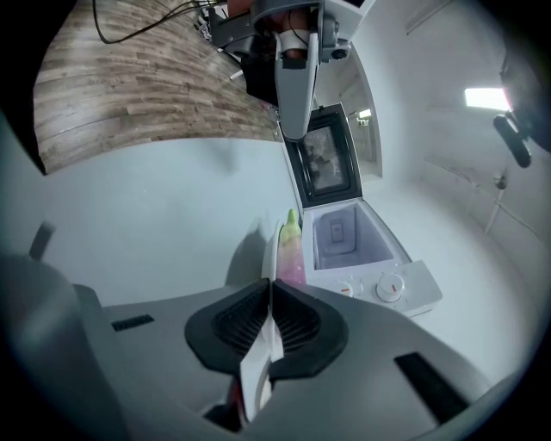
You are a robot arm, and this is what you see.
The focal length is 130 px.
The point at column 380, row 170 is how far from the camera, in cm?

That's 208.9cm.

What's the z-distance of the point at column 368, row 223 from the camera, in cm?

35.2cm or so.

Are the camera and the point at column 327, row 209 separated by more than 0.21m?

Yes.

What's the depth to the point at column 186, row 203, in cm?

About 9.1cm from the camera.

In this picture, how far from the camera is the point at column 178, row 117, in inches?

The point at column 178, row 117 sits about 31.4in away.

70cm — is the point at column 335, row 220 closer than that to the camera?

Yes.

